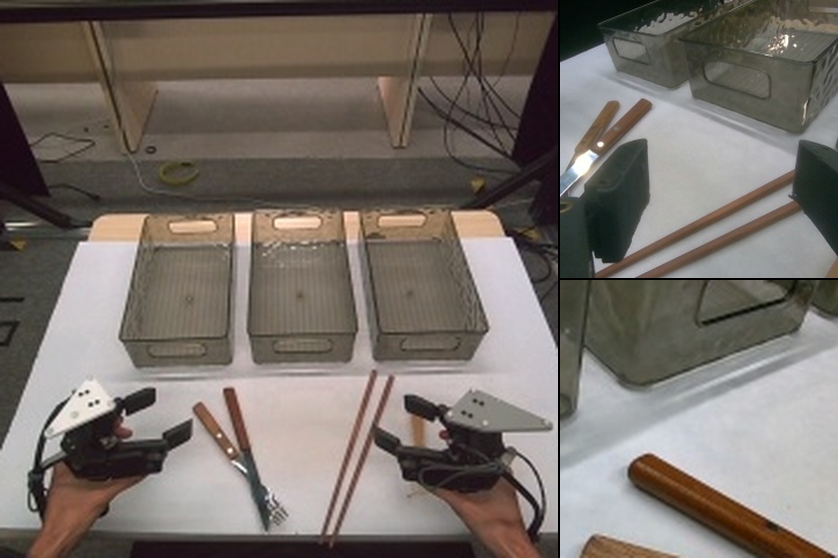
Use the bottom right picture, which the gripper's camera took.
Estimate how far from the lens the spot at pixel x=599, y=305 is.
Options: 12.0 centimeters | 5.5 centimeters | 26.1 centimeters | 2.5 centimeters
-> 26.1 centimeters
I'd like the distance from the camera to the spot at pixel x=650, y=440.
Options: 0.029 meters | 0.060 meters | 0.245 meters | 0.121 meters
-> 0.245 meters
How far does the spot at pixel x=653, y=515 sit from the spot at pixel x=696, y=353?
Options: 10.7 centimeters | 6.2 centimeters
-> 10.7 centimeters
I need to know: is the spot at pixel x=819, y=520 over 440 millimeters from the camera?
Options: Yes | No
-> No
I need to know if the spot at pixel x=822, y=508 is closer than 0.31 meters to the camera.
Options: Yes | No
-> Yes
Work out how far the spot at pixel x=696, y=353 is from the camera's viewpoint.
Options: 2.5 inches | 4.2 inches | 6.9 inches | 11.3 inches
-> 11.3 inches
